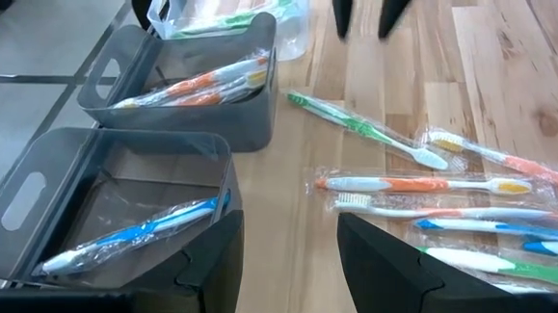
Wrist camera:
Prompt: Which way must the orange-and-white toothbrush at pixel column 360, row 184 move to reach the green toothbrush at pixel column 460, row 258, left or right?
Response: right

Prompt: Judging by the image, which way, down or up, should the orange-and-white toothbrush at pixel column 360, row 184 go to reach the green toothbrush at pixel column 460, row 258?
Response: down

